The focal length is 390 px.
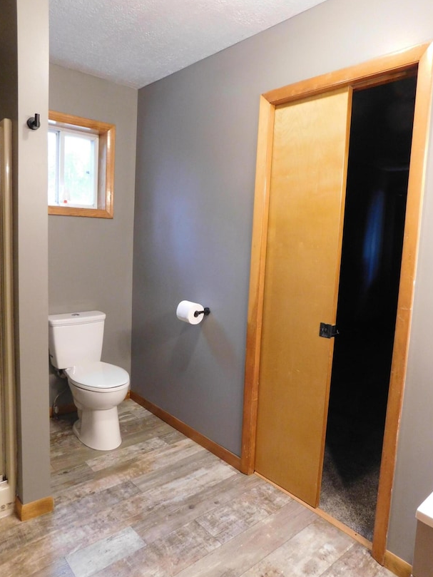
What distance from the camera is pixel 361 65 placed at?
167 cm

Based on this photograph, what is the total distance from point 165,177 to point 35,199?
121 cm

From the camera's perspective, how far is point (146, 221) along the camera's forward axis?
305cm

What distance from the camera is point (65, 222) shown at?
9.43 ft

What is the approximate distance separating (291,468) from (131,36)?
257cm

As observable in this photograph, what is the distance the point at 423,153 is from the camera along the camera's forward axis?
4.89 feet

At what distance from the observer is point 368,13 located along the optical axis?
64.6 inches

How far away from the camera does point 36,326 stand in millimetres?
1833

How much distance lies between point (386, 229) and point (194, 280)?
1.98 m

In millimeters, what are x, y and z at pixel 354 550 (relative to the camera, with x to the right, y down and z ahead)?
(624, 1187, 1788)

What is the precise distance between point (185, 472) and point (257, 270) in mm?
1281

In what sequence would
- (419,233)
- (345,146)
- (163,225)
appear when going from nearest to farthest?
(419,233) < (345,146) < (163,225)

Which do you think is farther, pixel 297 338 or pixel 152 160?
pixel 152 160

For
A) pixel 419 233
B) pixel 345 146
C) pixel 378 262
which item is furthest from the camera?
pixel 378 262

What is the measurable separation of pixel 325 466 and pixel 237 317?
111cm

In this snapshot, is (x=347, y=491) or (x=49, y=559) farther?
(x=347, y=491)

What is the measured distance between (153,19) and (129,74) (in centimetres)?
80

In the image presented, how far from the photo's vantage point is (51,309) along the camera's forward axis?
288cm

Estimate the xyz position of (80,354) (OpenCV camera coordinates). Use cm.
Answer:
(-97, 47, 280)

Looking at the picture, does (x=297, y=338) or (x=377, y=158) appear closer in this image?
(x=297, y=338)

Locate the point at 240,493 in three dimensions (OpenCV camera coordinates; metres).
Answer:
(0.13, 1.13, 2.17)

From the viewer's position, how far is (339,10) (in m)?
1.74

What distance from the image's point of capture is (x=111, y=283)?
10.4 feet
